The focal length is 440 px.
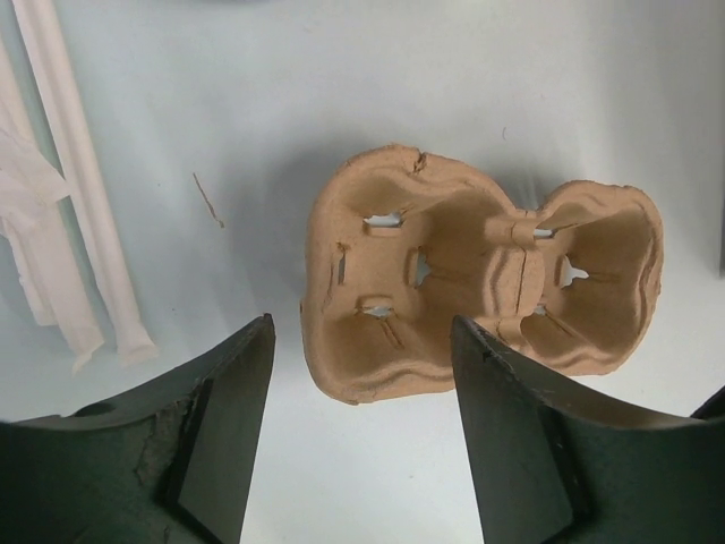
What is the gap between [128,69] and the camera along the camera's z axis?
0.17 metres

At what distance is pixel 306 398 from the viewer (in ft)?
0.74

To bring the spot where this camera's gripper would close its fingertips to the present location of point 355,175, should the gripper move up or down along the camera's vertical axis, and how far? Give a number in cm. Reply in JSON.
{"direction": "up", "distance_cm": 5.7}

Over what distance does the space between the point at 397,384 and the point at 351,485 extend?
88 mm

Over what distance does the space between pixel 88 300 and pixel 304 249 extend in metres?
0.09

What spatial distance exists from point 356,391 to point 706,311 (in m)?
0.33

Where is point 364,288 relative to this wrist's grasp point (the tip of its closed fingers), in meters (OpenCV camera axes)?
(0.001, -0.011, 0.079)

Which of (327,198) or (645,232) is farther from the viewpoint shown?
(645,232)

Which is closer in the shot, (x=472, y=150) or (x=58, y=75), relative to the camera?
(x=58, y=75)

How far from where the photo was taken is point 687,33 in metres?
0.29

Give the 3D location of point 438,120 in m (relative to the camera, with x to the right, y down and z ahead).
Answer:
(0.038, -0.081, 0.230)

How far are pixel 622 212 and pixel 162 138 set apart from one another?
23.7 centimetres

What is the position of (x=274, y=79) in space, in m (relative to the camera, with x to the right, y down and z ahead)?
(-0.040, -0.086, 0.194)

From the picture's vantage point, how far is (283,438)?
224 mm

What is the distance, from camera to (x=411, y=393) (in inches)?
7.88

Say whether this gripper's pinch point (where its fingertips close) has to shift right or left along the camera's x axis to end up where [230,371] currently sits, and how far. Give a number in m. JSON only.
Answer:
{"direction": "left", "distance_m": 0.030}

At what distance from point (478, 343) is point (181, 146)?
14.5 centimetres

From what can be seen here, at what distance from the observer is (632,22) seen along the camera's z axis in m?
0.27

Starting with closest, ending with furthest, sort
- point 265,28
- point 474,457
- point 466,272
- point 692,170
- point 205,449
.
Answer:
point 205,449, point 474,457, point 265,28, point 466,272, point 692,170

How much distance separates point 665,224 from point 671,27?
0.13m

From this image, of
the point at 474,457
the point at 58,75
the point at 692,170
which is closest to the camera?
the point at 474,457

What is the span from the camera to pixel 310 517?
238 millimetres

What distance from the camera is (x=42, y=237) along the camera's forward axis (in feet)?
0.54

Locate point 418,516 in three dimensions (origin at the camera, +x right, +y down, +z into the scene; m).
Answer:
(0.032, 0.147, 0.269)

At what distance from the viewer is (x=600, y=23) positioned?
0.26 meters

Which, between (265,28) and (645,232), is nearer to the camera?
(265,28)

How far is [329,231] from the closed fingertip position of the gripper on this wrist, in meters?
0.04
